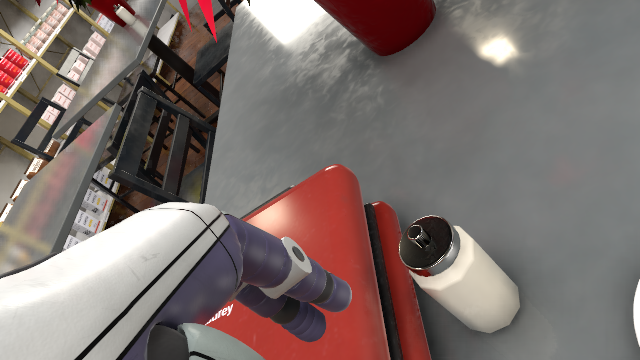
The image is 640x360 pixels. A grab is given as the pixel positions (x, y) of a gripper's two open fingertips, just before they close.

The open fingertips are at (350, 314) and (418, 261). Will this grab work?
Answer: No

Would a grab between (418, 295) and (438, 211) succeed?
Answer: Yes

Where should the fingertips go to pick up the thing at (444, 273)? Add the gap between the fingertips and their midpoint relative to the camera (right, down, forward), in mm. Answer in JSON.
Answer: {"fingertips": [[405, 287], [469, 221]], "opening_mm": 66, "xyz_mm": [84, 53, 345]}

